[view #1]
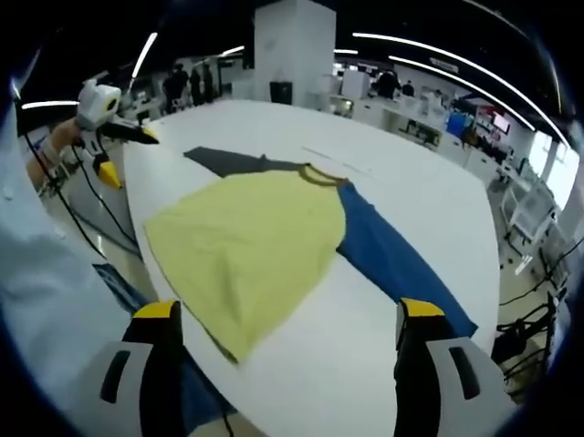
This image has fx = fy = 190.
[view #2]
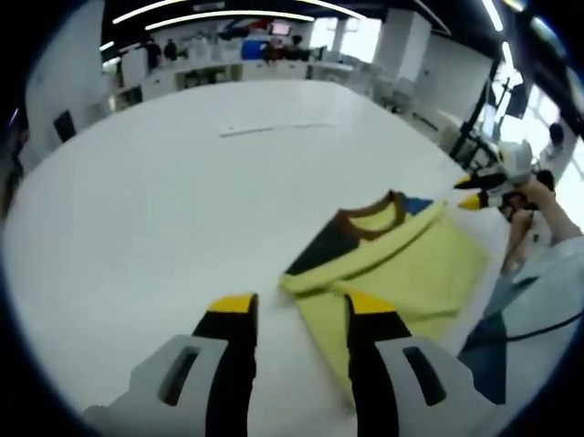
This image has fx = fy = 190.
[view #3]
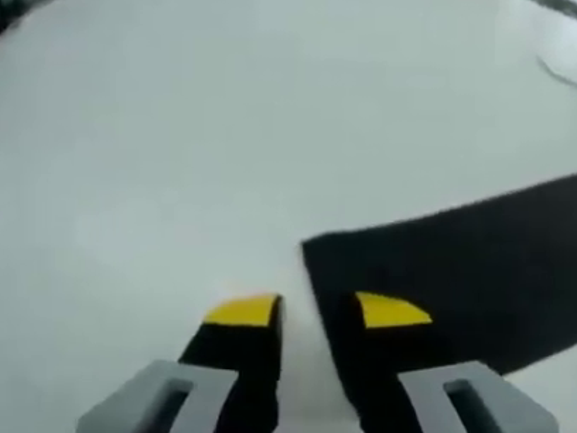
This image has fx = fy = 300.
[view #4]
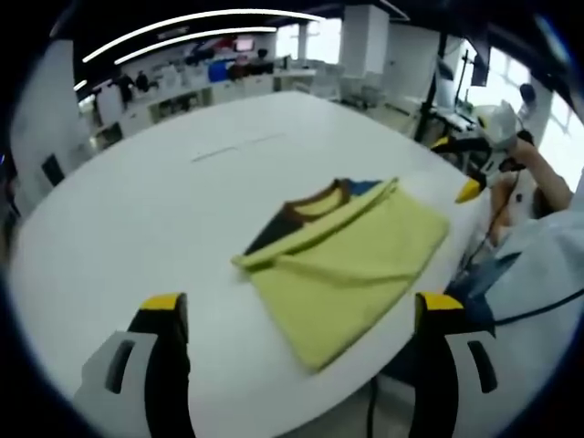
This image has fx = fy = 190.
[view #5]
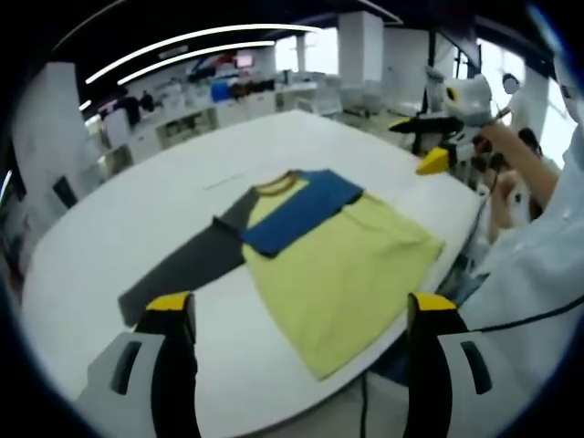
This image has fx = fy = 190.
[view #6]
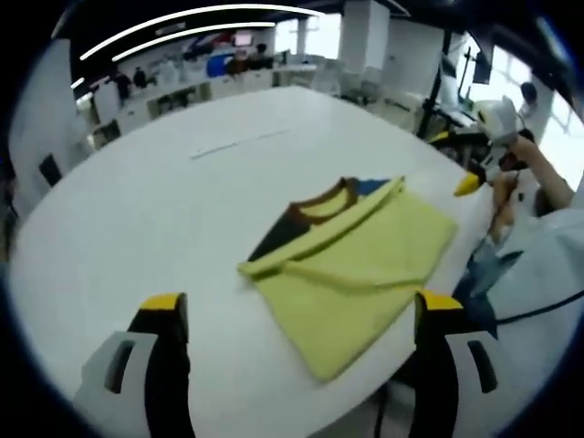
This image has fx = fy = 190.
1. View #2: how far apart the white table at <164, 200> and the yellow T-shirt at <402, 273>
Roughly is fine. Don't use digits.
thirty-six centimetres
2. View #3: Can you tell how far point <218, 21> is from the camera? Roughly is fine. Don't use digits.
thirty centimetres
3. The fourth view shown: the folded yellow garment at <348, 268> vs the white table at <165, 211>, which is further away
the white table
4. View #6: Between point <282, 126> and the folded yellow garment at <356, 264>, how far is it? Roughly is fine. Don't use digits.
forty-seven centimetres
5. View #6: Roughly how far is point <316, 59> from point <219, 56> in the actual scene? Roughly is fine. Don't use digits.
two hundred fifty-eight centimetres
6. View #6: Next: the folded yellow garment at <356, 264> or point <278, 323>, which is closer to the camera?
point <278, 323>
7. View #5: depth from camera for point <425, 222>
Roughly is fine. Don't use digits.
thirty-nine centimetres
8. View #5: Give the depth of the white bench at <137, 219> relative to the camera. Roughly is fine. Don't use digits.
forty-four centimetres
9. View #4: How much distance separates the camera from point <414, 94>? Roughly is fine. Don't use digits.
three hundred fourteen centimetres
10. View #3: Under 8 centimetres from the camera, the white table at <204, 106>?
no
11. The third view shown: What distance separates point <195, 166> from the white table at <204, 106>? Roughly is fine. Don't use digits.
six centimetres
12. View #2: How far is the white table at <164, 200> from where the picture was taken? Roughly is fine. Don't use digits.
twenty-five centimetres
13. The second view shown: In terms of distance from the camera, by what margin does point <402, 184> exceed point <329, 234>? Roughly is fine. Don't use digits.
ten centimetres
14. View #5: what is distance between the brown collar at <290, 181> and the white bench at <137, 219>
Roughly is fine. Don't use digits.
forty-nine centimetres
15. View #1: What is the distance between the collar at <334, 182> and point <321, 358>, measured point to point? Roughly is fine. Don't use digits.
thirty-nine centimetres
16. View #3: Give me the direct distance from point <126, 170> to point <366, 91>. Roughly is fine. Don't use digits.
eighteen centimetres
